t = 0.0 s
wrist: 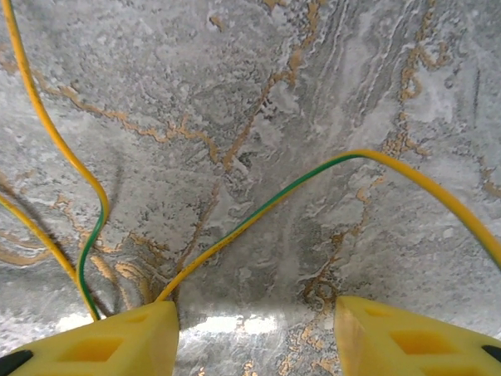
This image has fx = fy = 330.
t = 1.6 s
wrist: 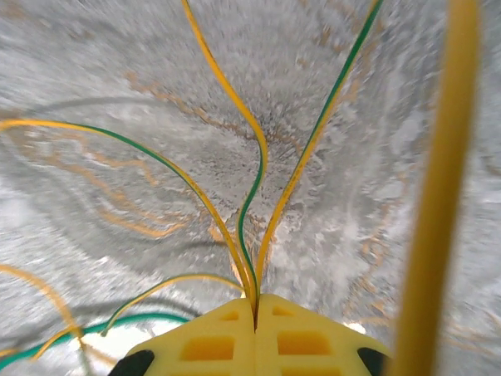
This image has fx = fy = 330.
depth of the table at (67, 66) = 0.12 metres
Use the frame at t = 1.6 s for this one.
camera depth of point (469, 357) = 0.14 metres
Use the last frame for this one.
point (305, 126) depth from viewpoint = 0.12 metres
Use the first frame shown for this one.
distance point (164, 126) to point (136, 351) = 0.05 metres
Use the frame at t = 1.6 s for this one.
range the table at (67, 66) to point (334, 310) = 0.14 metres
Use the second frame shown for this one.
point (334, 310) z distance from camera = 0.13 metres
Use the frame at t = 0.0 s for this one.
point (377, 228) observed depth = 0.09 metres
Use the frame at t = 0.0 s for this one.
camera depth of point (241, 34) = 0.08 metres
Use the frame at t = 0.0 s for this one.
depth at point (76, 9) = 0.08 metres
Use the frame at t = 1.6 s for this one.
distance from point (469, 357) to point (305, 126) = 0.12 metres
